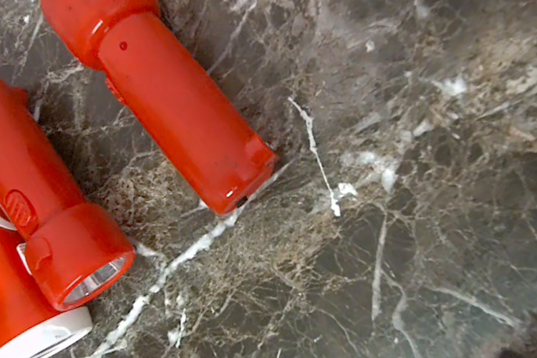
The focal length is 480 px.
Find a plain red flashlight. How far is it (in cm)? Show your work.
Position in the image: (99, 3)
Edges: (125, 105), (187, 50)
Span in pixels = sqrt((187 - 125)**2 + (105 - 50)**2) = 83 px
Real span ~ 3.6 cm
Depth = focal length * real span / span in pixels = 480 * 3.6 / 83 = 20.8 cm
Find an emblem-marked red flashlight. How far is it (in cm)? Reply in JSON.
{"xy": [80, 253], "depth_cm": 22.6}
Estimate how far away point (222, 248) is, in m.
0.225
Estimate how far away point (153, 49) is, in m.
0.211
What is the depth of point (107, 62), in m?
0.214
